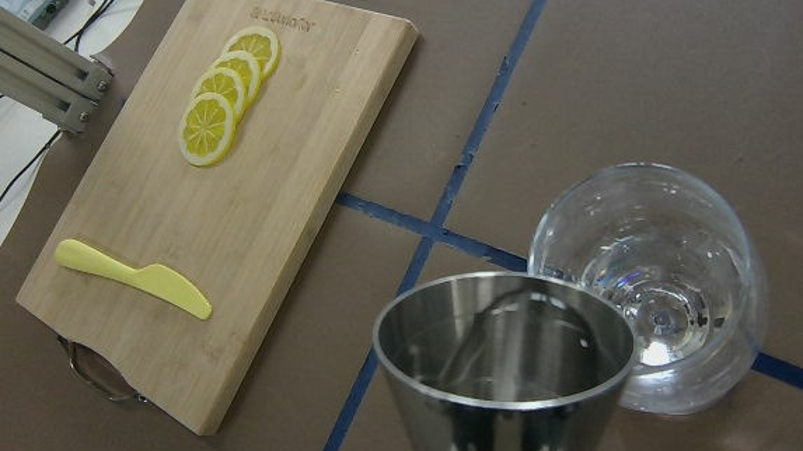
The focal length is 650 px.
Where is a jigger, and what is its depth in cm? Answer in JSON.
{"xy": [509, 364], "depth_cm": 20.1}
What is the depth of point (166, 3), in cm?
62.1
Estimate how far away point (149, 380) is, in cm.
46.4
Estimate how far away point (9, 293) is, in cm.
57.1
